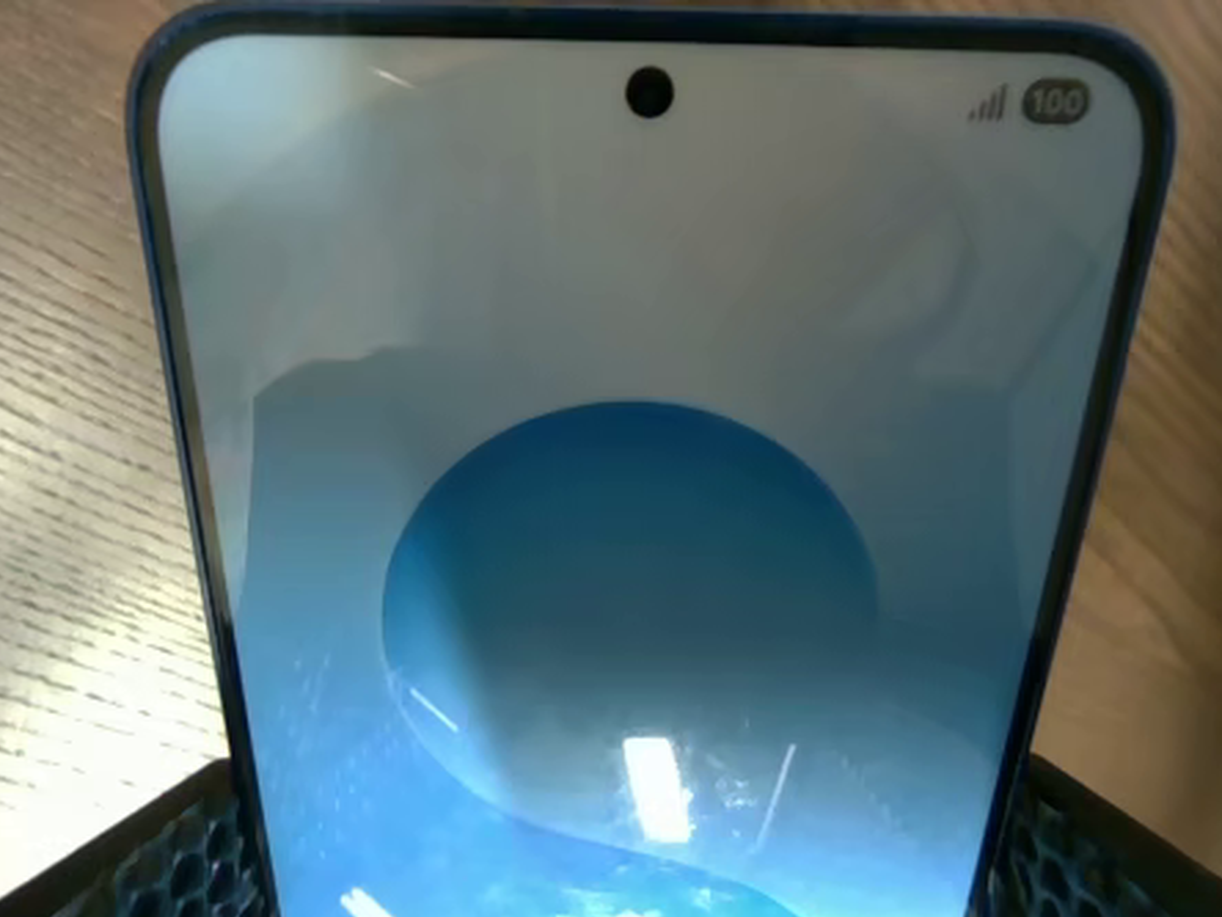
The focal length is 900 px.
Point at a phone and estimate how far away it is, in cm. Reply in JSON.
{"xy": [645, 290], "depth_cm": 6.8}
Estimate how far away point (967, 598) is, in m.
0.077
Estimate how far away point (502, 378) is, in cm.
7.1
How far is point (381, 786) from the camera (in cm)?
8.5
